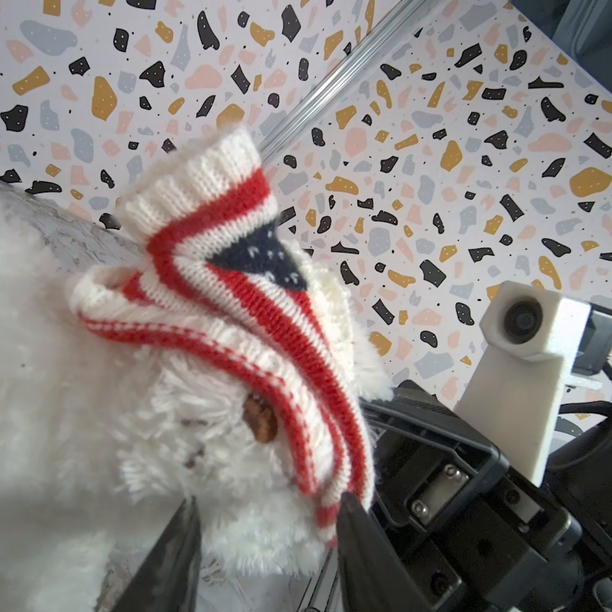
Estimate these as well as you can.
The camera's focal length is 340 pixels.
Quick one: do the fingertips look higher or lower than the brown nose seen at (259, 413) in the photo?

lower

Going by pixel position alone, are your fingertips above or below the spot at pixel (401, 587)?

above

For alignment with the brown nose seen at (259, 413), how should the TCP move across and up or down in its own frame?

left 1 millimetre, then up 27 millimetres

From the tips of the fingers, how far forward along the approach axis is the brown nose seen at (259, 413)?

9 millimetres

